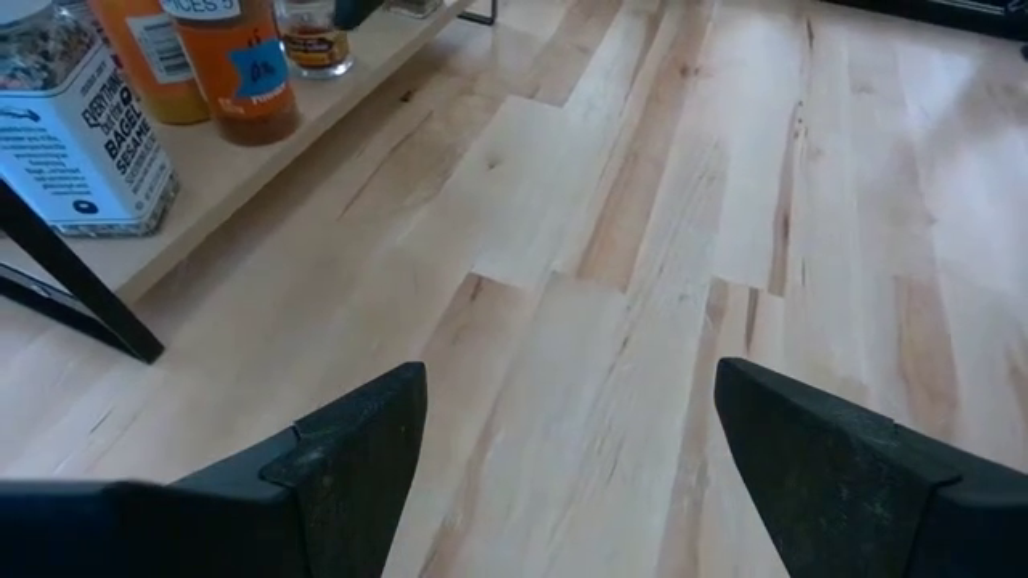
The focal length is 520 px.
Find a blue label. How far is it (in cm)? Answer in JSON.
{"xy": [259, 61], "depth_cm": 25.2}
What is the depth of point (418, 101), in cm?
39.6
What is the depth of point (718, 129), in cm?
39.9
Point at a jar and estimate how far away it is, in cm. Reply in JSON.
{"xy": [227, 29], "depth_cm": 23.4}
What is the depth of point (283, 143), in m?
0.287
